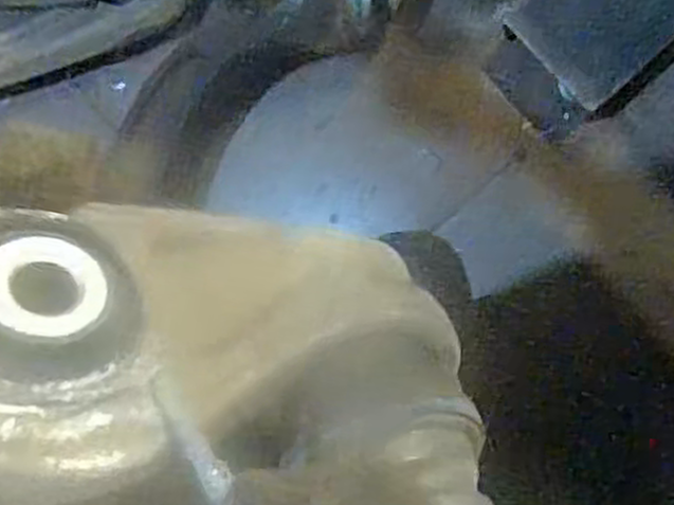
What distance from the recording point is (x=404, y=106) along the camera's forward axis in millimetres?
682

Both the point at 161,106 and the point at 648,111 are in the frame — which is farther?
the point at 161,106

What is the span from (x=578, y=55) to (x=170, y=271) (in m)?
0.506

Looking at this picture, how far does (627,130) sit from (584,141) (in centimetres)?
3.4

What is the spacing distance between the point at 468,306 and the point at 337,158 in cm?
16.4

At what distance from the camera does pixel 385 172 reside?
690mm

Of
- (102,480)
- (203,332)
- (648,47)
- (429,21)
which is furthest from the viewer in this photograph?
(429,21)

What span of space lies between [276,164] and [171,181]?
0.086 meters

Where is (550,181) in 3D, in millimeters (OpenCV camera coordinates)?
(169, -56, 641)

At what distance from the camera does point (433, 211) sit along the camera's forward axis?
680 millimetres

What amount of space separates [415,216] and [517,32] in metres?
0.171

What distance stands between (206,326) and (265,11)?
1.728ft

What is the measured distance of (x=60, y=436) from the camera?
0.549 ft

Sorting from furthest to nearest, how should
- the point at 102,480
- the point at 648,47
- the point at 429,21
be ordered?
the point at 429,21 > the point at 648,47 > the point at 102,480

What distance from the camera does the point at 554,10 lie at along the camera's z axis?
632 millimetres

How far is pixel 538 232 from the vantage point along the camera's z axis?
2.128 feet

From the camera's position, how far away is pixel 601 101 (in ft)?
2.022

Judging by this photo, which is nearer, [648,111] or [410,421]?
[410,421]

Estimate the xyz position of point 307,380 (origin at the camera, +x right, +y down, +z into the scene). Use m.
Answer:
(-0.006, 0.030, 0.202)

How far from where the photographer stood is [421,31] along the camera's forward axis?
26.51 inches

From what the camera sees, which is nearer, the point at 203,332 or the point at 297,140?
the point at 203,332

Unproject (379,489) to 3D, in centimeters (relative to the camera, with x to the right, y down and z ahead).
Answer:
(1.0, 5.1, 18.5)

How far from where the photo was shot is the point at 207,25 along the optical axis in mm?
689
